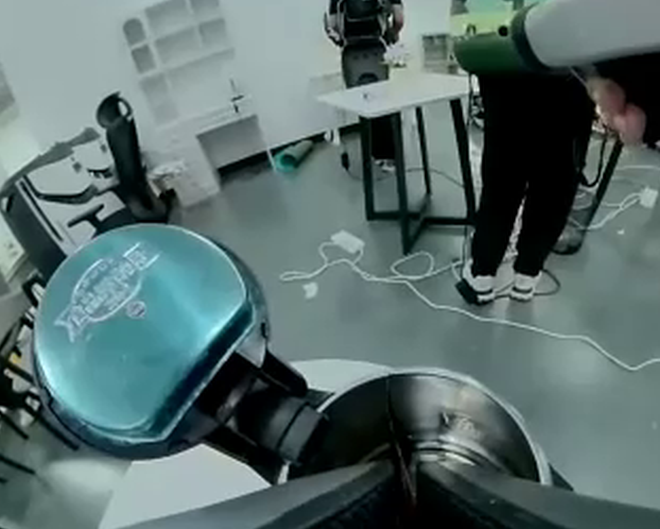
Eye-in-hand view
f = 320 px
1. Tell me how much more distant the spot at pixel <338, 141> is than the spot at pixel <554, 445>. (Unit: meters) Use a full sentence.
With the spot at pixel <554, 445> set to zero depth, the spot at pixel <338, 141> sits at 3.18 metres.
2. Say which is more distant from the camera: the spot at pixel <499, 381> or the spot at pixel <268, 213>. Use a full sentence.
Between the spot at pixel <499, 381> and the spot at pixel <268, 213>, the object deeper in the scene is the spot at pixel <268, 213>.
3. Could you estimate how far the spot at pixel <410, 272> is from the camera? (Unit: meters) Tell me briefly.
The spot at pixel <410, 272> sits 1.65 metres from the camera.
